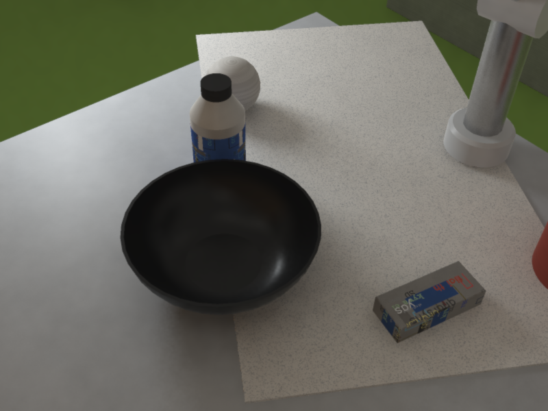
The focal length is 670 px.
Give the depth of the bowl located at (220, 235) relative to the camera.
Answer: The scene depth at the bowl located at (220, 235) is 65.8 cm.
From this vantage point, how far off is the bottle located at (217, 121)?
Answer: From the viewpoint of this photo, the bottle located at (217, 121) is 64.8 cm away.
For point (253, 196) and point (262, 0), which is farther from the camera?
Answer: As for point (253, 196) and point (262, 0), the farther away is point (262, 0).
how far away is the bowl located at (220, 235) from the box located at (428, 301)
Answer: The distance from the box located at (428, 301) to the bowl located at (220, 235) is 20.8 cm.
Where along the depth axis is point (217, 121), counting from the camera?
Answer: The picture puts point (217, 121) at a depth of 64.8 cm.
